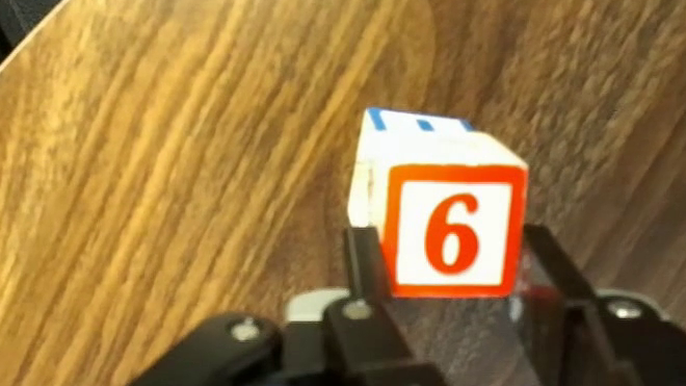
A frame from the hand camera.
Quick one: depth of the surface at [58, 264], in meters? 0.230 meters
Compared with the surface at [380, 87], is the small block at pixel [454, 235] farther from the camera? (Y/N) N
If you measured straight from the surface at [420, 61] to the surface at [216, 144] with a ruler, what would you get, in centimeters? 6.3 centimeters
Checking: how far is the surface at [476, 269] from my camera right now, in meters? 0.167 meters
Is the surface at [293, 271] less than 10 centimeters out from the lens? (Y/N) N
